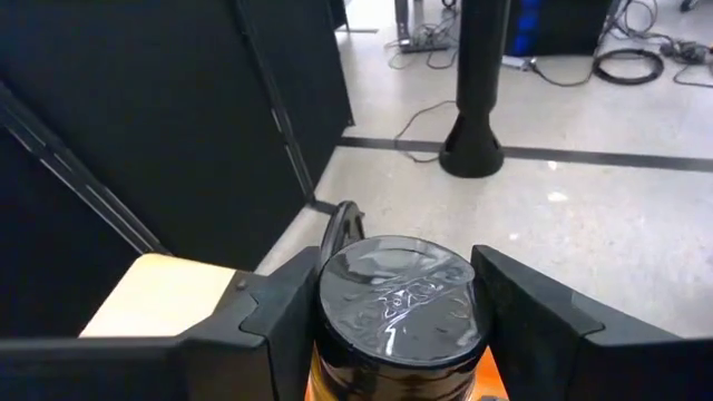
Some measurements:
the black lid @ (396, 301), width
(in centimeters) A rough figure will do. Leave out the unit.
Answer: 4
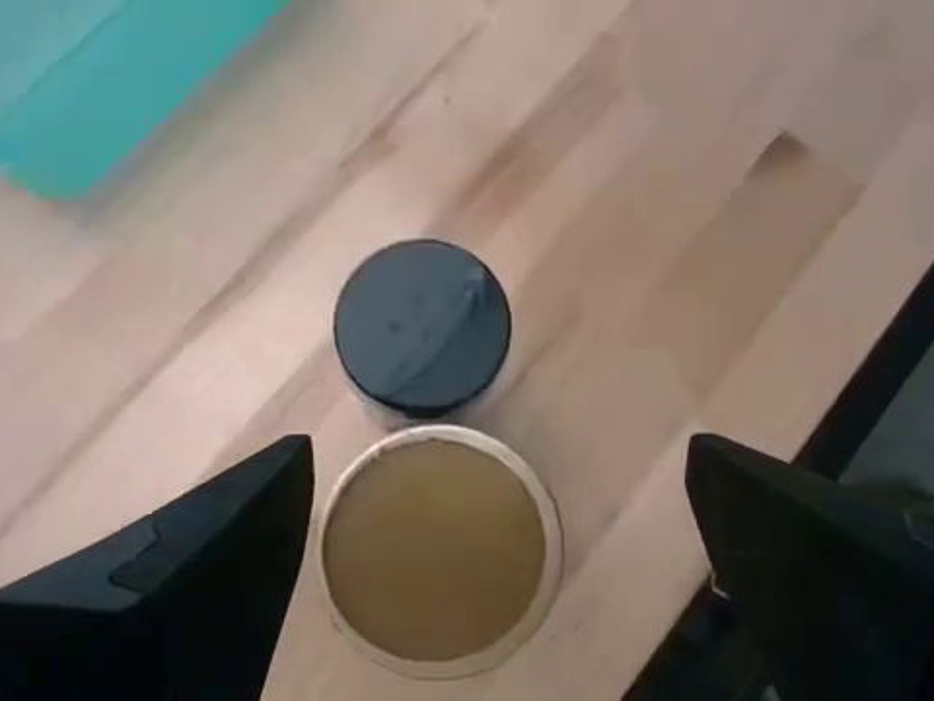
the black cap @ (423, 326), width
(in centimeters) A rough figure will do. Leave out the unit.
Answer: 4
